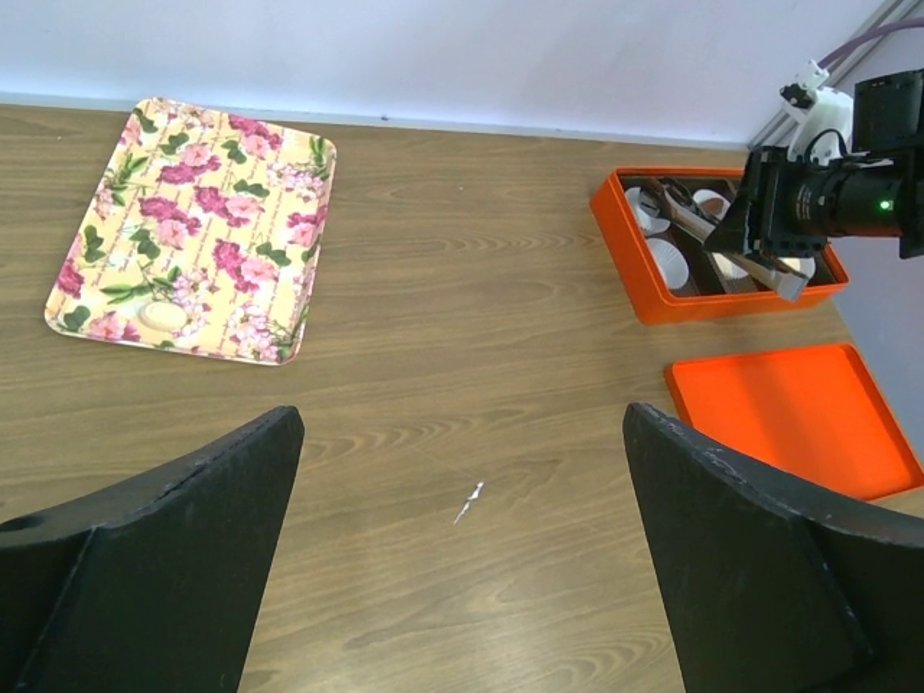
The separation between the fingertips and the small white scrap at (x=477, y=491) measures 39.4 centimeters.
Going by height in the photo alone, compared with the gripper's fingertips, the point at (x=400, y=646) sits lower.
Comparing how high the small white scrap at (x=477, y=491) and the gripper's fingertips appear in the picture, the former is lower.
